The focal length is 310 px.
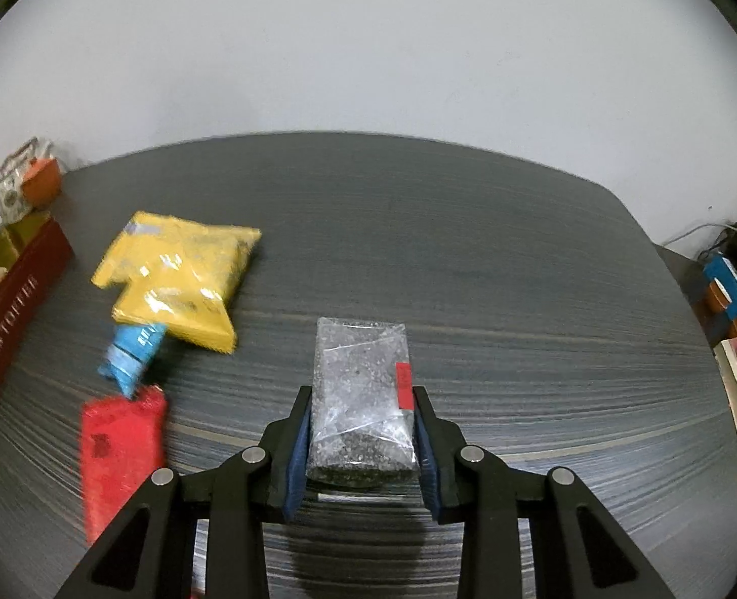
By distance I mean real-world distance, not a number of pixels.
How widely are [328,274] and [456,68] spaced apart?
1.043ft

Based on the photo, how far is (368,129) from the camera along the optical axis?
1.222 ft

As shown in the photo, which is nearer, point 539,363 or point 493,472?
point 493,472

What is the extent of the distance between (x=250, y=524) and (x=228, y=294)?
13.7cm

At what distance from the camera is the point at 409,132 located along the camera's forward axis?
373 millimetres

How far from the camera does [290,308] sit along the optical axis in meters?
0.178

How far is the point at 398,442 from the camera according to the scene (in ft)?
0.292

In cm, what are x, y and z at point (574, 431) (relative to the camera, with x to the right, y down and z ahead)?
(11.6, 7.2, 13.6)

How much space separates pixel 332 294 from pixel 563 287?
0.174 metres

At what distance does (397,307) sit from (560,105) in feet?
1.269

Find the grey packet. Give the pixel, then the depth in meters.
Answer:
(361, 377), 0.103 meters

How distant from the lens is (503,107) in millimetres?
328

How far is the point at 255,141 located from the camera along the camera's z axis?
34.8 cm

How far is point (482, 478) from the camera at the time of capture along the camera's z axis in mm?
63

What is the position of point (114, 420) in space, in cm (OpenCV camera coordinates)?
(-12.5, 5.8, 10.8)

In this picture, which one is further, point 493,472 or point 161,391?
point 161,391

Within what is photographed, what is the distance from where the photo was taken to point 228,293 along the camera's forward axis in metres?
0.162
